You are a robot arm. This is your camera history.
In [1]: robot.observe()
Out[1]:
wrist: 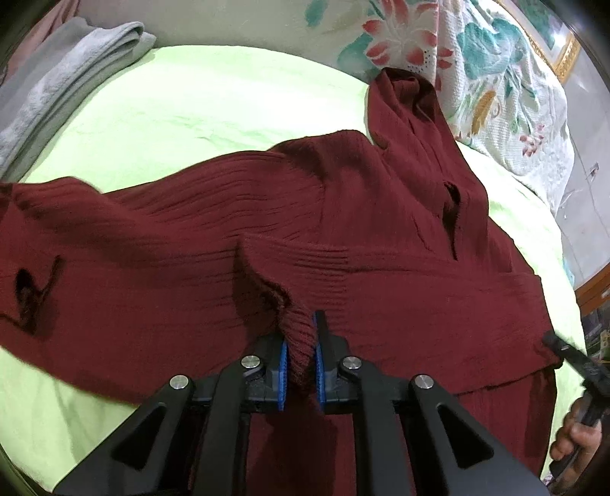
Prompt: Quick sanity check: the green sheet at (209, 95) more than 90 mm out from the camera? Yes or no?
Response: Yes.

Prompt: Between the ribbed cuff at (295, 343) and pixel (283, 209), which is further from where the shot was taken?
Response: Pixel (283, 209).

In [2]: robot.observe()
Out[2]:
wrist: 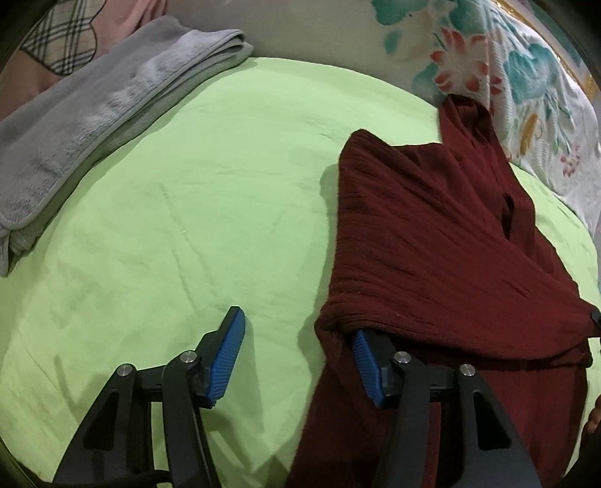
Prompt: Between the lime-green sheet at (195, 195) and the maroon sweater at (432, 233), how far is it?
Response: 179 mm.

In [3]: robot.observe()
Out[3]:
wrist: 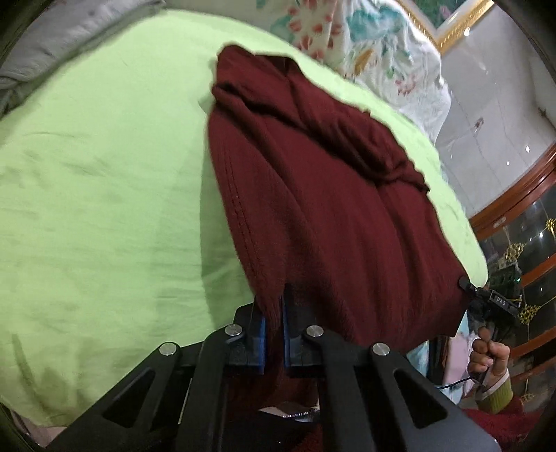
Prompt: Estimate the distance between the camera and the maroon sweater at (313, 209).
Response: 187 mm.

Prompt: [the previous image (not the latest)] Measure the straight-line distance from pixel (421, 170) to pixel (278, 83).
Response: 236 mm.

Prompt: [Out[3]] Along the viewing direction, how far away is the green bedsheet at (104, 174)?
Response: 106 mm.

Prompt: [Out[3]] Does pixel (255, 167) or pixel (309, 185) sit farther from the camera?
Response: Pixel (309, 185).

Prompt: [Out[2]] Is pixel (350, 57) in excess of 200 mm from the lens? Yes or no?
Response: Yes.

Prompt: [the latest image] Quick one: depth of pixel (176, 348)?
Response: 64 mm.

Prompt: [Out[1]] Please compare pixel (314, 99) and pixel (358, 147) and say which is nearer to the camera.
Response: Pixel (358, 147).

